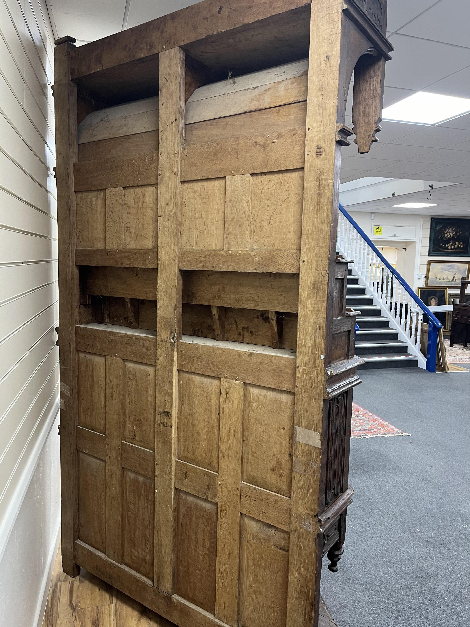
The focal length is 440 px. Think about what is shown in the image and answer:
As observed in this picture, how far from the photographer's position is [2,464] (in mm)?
1482

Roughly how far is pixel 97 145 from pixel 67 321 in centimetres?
83

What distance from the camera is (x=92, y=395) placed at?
2117 millimetres

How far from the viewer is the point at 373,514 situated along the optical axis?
2.96m

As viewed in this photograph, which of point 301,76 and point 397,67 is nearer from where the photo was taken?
point 301,76

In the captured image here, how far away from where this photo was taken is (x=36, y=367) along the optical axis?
2.05m

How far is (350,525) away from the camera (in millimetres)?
2840

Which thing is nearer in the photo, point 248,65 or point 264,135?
point 264,135

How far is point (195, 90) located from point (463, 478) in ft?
11.2

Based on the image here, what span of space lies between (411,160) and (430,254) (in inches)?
268

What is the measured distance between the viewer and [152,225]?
186 centimetres

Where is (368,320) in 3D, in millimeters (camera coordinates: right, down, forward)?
(2363, 118, 7809)

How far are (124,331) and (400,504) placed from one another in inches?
91.9

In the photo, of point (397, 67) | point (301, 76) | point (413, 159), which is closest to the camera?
point (301, 76)

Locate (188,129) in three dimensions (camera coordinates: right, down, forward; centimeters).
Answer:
(-18, -73, 176)

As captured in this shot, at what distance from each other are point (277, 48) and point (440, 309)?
1066 centimetres

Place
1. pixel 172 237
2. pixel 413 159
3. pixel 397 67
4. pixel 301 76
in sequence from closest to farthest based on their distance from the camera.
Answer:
pixel 301 76, pixel 172 237, pixel 397 67, pixel 413 159

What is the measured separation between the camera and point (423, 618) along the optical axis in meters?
2.08

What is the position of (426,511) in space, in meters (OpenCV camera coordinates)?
(1.30, 1.34, 3.01)

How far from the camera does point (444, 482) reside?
3.42m

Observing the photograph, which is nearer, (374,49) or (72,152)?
(374,49)

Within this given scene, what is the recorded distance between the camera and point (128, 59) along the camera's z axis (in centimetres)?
182

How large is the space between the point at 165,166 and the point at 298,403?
1049 millimetres
